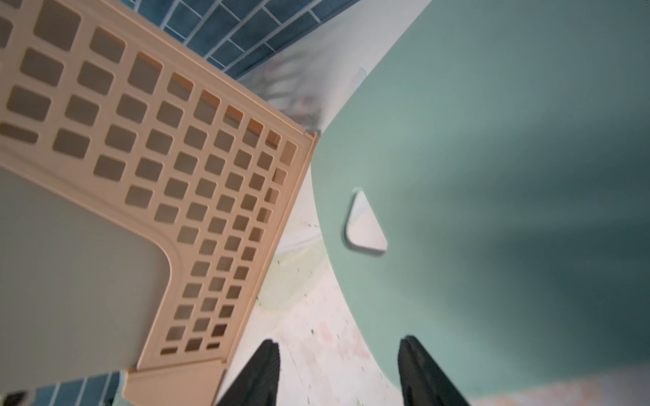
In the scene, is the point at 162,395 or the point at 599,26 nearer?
the point at 599,26

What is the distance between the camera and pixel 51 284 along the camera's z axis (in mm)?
174

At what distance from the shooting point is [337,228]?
22.0 centimetres

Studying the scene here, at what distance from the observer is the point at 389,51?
23.3 centimetres

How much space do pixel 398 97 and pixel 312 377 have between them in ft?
0.75

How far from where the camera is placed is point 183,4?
380 mm

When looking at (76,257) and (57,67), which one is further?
(76,257)

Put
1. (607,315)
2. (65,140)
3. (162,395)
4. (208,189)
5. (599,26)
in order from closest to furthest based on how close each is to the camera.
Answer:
(607,315), (599,26), (65,140), (208,189), (162,395)

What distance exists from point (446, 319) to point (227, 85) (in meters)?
0.22

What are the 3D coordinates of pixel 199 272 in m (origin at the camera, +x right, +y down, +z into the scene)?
(-0.116, 0.060, 0.230)

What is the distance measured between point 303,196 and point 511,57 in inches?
7.69

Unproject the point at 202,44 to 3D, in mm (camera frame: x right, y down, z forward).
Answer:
(-220, -267, 447)

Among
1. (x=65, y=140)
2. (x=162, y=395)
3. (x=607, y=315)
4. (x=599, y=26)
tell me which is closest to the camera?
(x=607, y=315)

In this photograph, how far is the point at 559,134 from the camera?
132mm

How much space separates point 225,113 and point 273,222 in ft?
0.36

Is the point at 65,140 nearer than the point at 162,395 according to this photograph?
Yes

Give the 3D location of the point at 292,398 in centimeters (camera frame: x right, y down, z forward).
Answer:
(-2.6, 15.1, 20.4)

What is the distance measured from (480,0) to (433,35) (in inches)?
1.42

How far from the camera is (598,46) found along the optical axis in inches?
5.14

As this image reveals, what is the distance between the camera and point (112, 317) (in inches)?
7.87

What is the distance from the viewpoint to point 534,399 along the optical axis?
4.42 inches

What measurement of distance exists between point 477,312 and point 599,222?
0.07 metres

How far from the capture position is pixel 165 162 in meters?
0.19
